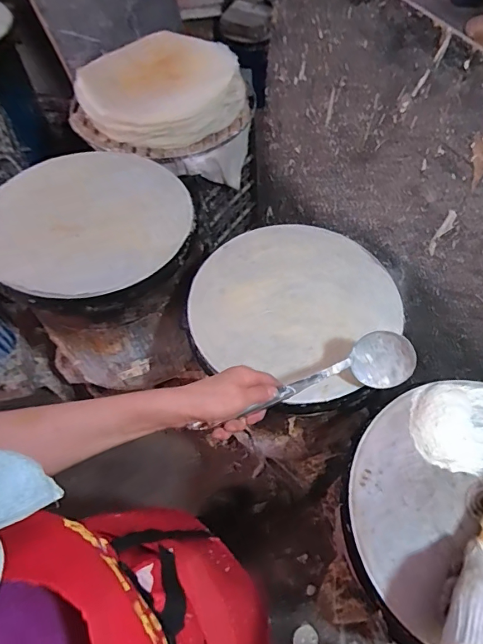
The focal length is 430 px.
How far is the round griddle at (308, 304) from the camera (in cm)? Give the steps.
Edges: (187, 315), (404, 315)
True size ≈ 39.5 cm
Size in the image = 404 − 187 = 217 px
Distance = focal length × true size / size in the image = 430 × 39.5 / 217 = 78.3 cm
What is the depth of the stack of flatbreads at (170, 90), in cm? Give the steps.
Edges: (74, 92), (246, 93)
True size ≈ 43.0 cm
Size in the image = √((246 − 74)² + (93 − 92)²) = 172 px
Distance = focal length × true size / size in the image = 430 × 43.0 / 172 = 107.5 cm
